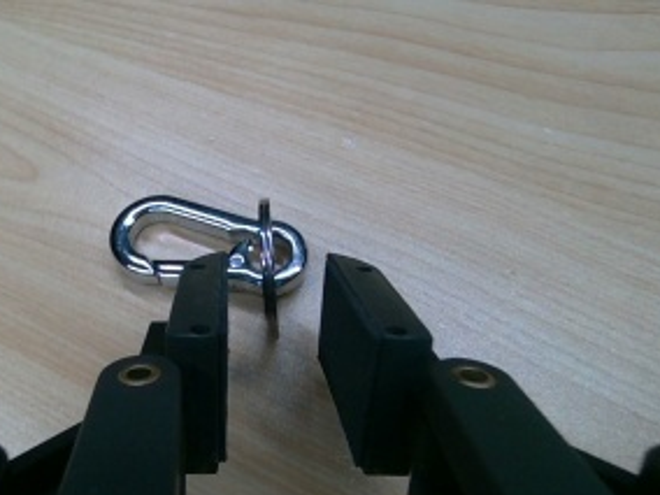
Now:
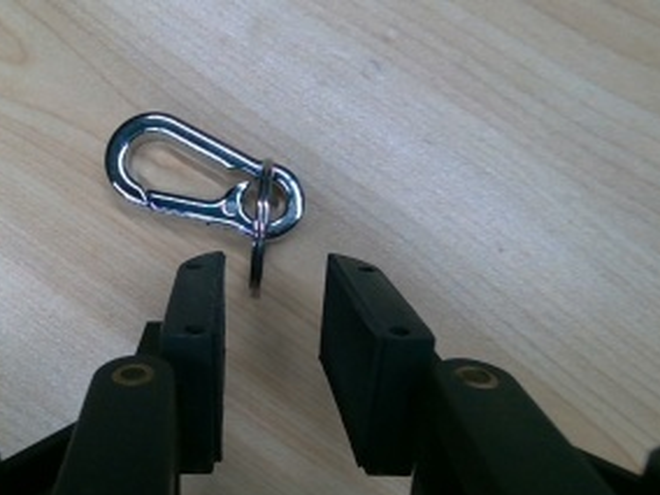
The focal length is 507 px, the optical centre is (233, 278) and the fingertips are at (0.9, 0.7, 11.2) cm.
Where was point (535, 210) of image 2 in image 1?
[533, 232]
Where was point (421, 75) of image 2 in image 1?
[391, 140]
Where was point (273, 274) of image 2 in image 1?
[285, 326]
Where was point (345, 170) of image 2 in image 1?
[340, 224]
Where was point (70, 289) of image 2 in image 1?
[79, 372]
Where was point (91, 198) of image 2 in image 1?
[98, 282]
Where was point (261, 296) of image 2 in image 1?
[276, 348]
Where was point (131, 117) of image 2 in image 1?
[131, 203]
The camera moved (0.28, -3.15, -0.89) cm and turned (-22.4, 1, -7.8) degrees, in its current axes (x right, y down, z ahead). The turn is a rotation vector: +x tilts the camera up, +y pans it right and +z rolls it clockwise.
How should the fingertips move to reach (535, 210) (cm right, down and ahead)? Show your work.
Match in image 1: (533, 232)
Lens distortion: small
With the camera's turn undone = (533, 232) rotated by (22.4, -1, 7.8) degrees = (570, 63)
Parallax in y = 63 - 210 = -147 px
Pixels from centre = 63 - 278 = -215 px
Depth = (focal length × move down - pixels from centre × move ahead) / parallax = (507 × (-3.15) - (-215) × (-0.89)) / (-147) = (-1597.05 - 191.35) / (-147) = -1788.4 / (-147) = 12.2 cm
Right of the camera = (x - centre x) × depth / focal length = (535 - 233) × 12.2 / 507 = 7.3 cm
Down from the camera = (y - centre y) × depth / focal length = (210 - 278) × 12.2 / 507 = -1.6 cm
Offset = (right, down, depth) - fingertips = (7.3, -1.6, 12.2) - (0.9, 0.7, 11.2) = (6.4, -2.3, 1.0) cm
Between the fingers? no
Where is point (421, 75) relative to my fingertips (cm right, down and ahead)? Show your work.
Match in image 1: (391, 140)
Lens distortion: small
With the camera's turn undone = (391, 140) rotated by (22.4, -1, 7.8) degrees = (449, -80)
Parallax in y = -80 - 75 = -155 px
Pixels from centre = -80 - 278 = -358 px
Depth = (focal length × move down - pixels from centre × move ahead) / parallax = (507 × (-3.15) - (-358) × (-0.89)) / (-155) = (-1597.05 - 318.62) / (-155) = -1915.67 / (-155) = 12.4 cm
Right of the camera = (x - centre x) × depth / focal length = (421 - 233) × 12.4 / 507 = 4.6 cm
Down from the camera = (y - centre y) × depth / focal length = (75 - 278) × 12.4 / 507 = -5.0 cm
Offset = (right, down, depth) - fingertips = (4.6, -5.0, 12.4) - (0.9, 0.7, 11.2) = (3.7, -5.7, 1.2) cm
Between the fingers? no
